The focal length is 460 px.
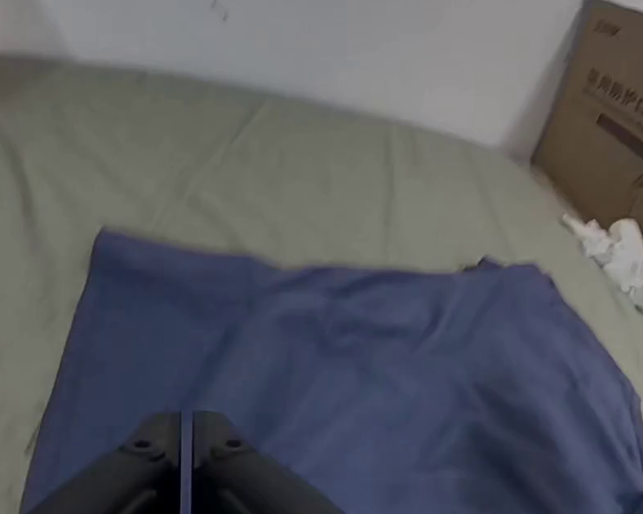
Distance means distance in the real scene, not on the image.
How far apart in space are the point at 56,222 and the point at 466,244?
564mm

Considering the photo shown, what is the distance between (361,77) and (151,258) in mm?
839

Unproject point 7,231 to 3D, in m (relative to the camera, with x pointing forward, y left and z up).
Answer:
(0.407, 0.325, 0.023)

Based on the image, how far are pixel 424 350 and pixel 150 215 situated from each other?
335 mm

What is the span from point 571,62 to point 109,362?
1.314m

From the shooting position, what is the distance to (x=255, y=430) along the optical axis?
0.331 metres

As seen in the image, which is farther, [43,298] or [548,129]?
[548,129]

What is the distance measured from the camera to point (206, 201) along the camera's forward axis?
573mm

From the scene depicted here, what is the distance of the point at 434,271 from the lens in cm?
60.0

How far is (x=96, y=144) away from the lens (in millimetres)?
610

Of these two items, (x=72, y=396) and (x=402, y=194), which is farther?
(x=402, y=194)

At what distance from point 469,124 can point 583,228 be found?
446mm

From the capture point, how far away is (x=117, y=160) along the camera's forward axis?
0.591m

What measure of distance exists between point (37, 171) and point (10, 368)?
320mm

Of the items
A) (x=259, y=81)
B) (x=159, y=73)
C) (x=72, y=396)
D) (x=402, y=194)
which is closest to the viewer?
(x=72, y=396)

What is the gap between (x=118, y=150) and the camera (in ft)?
2.019

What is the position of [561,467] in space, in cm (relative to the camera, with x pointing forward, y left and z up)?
(37.7, -23.2, -19.1)

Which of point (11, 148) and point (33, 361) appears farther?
point (11, 148)

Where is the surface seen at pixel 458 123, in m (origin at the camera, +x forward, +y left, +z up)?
(1.199, -0.382, 0.343)

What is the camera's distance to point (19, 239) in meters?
0.405

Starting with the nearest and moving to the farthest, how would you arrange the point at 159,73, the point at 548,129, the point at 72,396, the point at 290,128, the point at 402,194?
the point at 72,396
the point at 402,194
the point at 290,128
the point at 159,73
the point at 548,129

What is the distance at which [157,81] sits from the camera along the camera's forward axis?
0.927 m

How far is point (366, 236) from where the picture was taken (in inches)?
24.37
